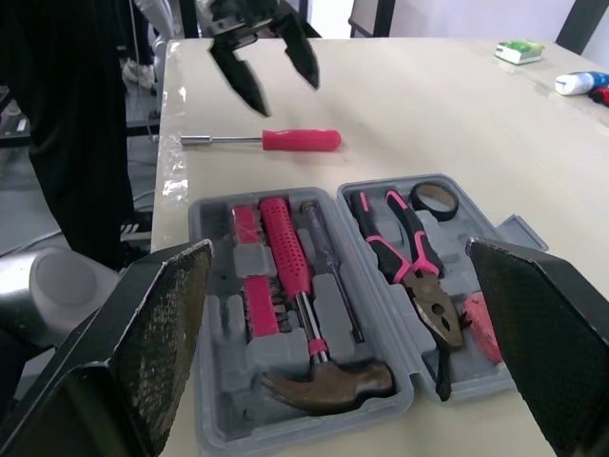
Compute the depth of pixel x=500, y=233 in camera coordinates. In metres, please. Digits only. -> 0.305
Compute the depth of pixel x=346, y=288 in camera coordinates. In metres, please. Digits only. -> 0.271
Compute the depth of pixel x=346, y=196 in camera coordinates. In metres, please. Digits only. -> 0.341
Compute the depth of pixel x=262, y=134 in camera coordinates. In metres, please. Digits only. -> 0.441
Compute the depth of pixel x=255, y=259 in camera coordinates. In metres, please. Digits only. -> 0.277
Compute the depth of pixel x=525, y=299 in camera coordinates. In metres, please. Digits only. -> 0.075
